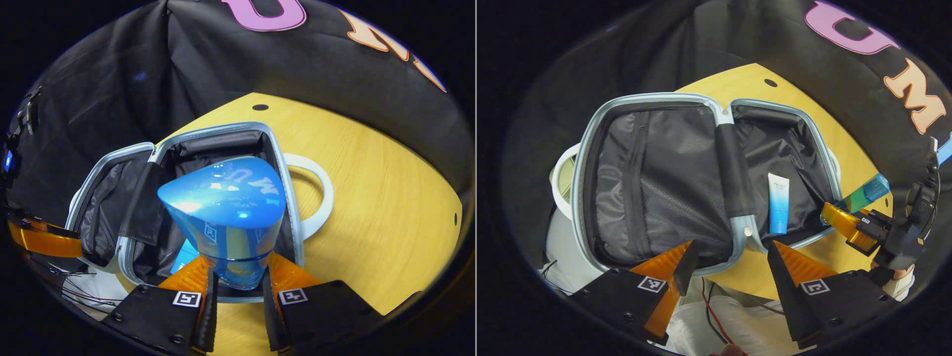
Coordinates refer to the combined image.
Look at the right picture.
Pick the farther one: the point at (714, 62) or the open suitcase at (658, 182).

the point at (714, 62)

Pick the farther one: the point at (817, 215) or the point at (782, 125).

the point at (782, 125)

Pick the farther one: the point at (768, 277) or the point at (854, 105).

the point at (854, 105)

How far off is the point at (717, 275) from whoever took this picture?

22.9 centimetres

What's the depth to the point at (663, 148)?

22.6 centimetres

Estimate the true distance between the open suitcase at (658, 182) and the point at (854, 105).

69.6 centimetres

